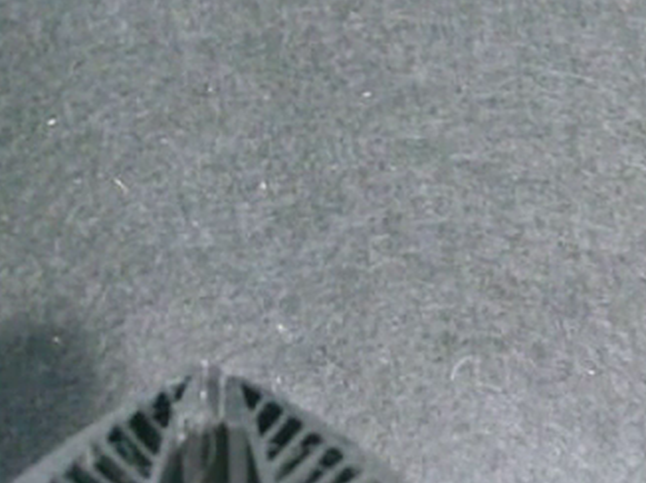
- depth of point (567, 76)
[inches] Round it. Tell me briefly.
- The camera is 7 inches from point (567, 76).
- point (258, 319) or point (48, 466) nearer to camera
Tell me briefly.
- Looks like point (48, 466).
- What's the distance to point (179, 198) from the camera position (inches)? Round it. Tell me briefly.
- It's 6 inches away.
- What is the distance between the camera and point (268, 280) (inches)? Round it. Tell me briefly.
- The depth is 6 inches.
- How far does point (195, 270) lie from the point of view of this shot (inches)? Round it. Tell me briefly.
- Point (195, 270) sits about 6 inches away.
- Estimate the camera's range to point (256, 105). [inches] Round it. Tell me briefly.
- I'd say 7 inches.
